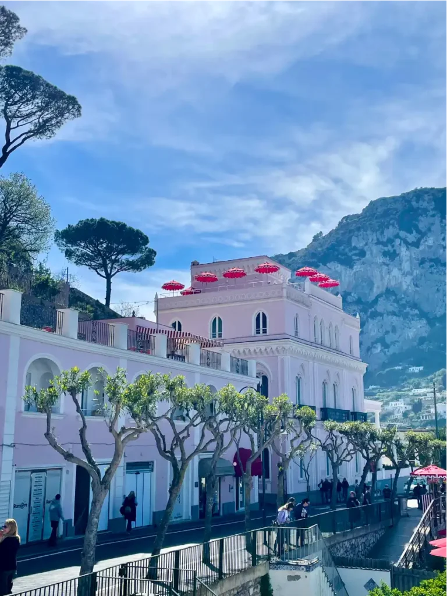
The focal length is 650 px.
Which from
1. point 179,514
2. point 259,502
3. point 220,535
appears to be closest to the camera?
point 220,535

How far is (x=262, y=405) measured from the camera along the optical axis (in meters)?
25.2

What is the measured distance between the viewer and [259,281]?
4472 cm

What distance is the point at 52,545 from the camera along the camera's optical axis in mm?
20703

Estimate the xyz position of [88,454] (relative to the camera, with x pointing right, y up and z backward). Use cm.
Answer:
(-315, -366, -1511)

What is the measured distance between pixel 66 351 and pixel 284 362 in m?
21.2

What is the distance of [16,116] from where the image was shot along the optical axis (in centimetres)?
4334

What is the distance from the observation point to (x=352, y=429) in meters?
35.7

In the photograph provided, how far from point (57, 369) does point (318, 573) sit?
10865 mm

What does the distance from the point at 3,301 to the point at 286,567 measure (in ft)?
38.7

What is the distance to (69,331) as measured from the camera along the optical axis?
2291cm

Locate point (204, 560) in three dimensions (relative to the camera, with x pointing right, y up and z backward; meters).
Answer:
(-0.46, -6.38, -15.70)

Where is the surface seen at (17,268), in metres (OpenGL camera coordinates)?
(-11.00, 1.60, -34.47)

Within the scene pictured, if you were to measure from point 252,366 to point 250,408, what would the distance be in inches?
544

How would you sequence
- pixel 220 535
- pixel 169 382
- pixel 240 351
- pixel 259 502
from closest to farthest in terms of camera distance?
pixel 169 382, pixel 220 535, pixel 259 502, pixel 240 351

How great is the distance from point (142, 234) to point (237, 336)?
17132mm

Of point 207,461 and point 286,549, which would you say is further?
point 207,461

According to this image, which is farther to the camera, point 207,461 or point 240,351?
point 240,351

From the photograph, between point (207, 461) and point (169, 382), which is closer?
point (169, 382)

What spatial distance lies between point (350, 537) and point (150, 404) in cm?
1379

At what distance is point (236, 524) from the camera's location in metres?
28.4

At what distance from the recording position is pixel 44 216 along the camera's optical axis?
144 ft

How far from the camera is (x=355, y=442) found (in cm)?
3612
